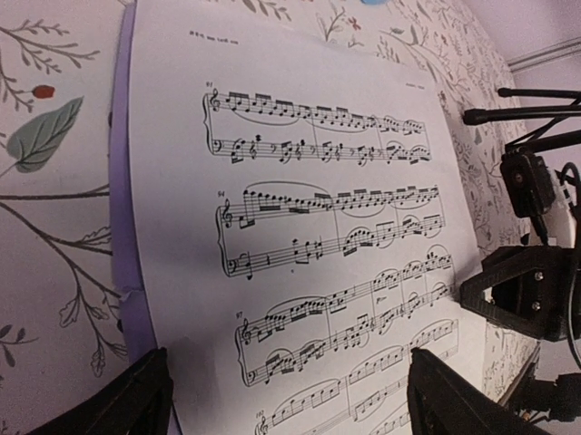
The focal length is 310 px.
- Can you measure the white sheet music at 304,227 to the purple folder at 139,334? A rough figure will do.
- 8 centimeters.
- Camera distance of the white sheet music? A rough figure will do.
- 14 centimeters.
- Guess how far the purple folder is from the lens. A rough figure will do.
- 9 centimeters.
